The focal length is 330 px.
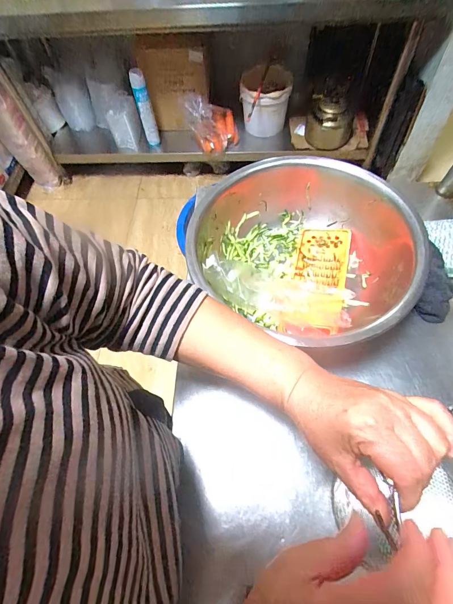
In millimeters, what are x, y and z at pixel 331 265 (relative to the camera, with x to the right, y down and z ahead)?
(179, -61, 561)

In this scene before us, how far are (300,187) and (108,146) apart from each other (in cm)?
160.3

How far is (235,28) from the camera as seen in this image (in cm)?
128.8

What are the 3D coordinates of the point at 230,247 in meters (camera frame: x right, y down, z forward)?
(0.007, -0.098, 0.592)

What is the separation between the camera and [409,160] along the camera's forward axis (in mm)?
1549

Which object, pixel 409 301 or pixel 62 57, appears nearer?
pixel 409 301

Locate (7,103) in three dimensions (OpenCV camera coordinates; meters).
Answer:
(-0.948, -0.862, 1.432)

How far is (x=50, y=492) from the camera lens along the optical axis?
0.185 m

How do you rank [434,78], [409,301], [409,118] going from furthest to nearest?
[409,118] → [434,78] → [409,301]

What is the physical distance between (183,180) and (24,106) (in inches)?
30.40

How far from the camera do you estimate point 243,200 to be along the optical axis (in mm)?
575

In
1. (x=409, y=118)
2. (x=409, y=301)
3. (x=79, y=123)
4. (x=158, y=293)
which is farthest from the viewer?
(x=79, y=123)

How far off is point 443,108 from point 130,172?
152.9 cm

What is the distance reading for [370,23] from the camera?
1.318 meters

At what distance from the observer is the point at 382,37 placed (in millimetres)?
1332

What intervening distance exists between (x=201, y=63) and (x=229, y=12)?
309mm

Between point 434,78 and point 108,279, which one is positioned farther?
point 434,78

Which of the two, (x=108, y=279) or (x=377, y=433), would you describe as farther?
(x=108, y=279)

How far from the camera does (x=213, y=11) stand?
114.7cm

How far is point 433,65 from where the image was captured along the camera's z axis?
1251 mm

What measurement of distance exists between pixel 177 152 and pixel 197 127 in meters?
0.214

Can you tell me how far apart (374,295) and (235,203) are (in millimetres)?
276

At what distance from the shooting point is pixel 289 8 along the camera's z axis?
115.6 centimetres
